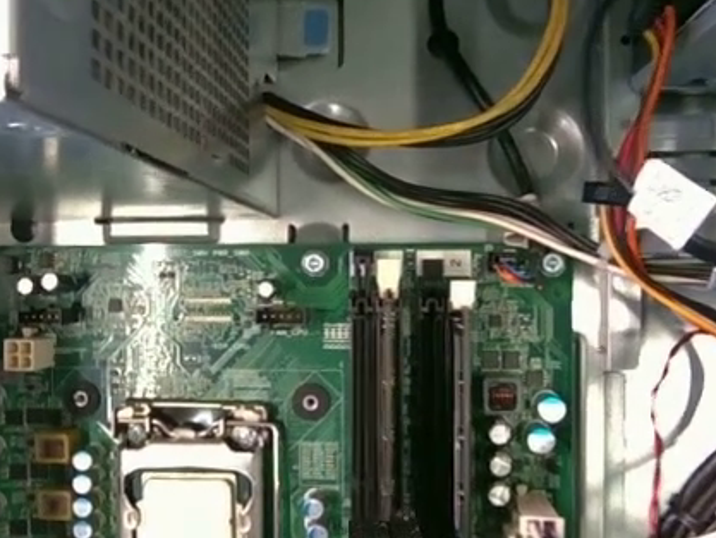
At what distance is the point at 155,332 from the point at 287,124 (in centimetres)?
7.8

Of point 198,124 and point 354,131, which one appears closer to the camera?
point 198,124

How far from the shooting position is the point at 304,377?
8.33 inches

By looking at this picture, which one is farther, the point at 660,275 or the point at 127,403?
the point at 127,403

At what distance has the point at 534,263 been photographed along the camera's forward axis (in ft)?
0.675

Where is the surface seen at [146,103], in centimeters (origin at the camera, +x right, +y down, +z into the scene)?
(-3.5, -2.7, 11.2)

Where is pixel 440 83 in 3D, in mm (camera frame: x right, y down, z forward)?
(26, -59, 220)

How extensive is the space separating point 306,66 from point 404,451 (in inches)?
4.98

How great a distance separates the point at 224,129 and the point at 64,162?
52 millimetres

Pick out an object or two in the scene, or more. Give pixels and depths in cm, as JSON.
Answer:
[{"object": "processor socket", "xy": [189, 523], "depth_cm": 20.7}]

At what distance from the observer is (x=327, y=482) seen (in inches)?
8.28

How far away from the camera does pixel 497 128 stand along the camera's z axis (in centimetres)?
18.5

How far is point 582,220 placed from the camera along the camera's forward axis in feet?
0.706

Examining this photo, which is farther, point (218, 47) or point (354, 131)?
point (354, 131)

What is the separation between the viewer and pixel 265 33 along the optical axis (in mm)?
206

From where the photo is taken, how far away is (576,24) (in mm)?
215

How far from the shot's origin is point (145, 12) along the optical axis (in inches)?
4.38

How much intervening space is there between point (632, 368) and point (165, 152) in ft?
0.523
